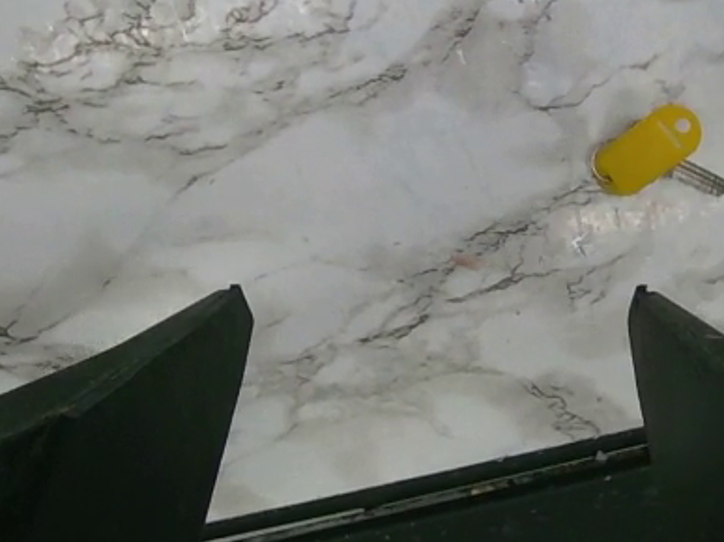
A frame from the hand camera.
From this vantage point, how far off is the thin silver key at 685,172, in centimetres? Around 30.6cm.
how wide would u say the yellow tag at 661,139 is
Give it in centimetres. Around 2.4cm.
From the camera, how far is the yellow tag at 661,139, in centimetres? Around 28.1cm.
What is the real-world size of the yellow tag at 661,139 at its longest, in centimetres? Around 4.6cm.
